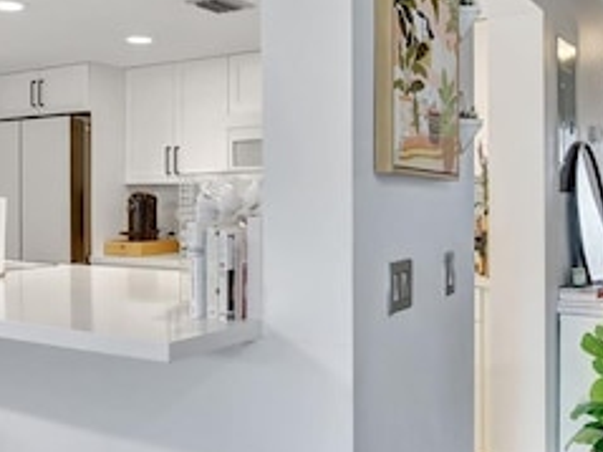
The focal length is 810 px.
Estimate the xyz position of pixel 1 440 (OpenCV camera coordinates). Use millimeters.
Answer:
(-899, 640, 2351)

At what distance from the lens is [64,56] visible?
4.79 m

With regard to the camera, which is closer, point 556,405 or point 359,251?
point 359,251

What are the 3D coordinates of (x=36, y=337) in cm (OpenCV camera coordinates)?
(-54, 23, 162)

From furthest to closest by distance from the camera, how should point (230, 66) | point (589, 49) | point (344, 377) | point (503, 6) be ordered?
point (230, 66)
point (589, 49)
point (503, 6)
point (344, 377)

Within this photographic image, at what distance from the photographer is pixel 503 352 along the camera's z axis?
3.38m

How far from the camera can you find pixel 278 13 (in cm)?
178

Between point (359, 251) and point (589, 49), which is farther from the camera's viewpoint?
point (589, 49)

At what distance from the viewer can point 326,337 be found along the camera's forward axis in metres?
1.72

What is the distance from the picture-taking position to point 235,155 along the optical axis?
486 centimetres

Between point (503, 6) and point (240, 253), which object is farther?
point (503, 6)

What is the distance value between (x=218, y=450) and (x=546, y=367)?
1.83m

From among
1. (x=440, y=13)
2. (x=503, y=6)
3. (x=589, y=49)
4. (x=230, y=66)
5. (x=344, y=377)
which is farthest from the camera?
(x=230, y=66)

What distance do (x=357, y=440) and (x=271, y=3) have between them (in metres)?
0.96

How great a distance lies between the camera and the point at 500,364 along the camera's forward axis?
339 centimetres

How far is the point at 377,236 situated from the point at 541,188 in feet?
5.33

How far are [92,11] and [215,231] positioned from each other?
2.34 meters

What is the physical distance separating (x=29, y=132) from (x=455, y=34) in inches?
143

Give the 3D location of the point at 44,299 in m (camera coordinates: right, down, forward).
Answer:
(-0.67, 0.19, 2.06)

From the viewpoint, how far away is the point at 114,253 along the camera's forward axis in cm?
505

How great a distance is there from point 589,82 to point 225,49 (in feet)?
6.56

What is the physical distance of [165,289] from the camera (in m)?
2.39

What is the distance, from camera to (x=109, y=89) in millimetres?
5157
